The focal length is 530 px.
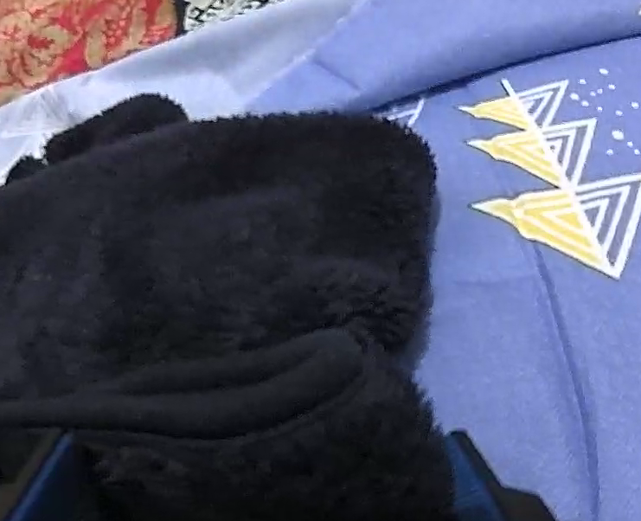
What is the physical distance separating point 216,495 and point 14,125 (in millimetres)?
425

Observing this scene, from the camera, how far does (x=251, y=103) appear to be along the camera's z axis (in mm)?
338

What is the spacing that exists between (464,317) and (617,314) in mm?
65

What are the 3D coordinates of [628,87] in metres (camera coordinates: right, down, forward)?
(0.181, -0.103, 0.263)

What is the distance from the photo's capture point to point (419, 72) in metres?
0.31

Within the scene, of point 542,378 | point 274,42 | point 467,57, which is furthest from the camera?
point 274,42

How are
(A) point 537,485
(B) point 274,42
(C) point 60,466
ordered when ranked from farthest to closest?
(B) point 274,42 → (A) point 537,485 → (C) point 60,466

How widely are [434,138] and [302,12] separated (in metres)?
0.14

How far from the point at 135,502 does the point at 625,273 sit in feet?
0.66

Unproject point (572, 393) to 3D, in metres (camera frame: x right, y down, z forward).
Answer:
(0.094, 0.046, 0.177)

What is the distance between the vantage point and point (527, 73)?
0.973 feet

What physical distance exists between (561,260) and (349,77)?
6.81 inches

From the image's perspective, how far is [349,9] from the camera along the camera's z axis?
33.3cm

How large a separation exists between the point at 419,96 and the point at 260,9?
0.457 feet

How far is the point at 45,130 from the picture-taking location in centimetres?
40.5

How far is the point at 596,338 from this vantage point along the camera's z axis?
187 mm

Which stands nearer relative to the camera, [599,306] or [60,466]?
[60,466]

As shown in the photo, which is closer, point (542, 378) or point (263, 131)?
point (542, 378)

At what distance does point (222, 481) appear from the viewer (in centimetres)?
11.8

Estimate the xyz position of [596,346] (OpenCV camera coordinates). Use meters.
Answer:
(0.108, 0.031, 0.185)

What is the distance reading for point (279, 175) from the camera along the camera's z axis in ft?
0.69

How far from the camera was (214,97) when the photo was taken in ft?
1.23
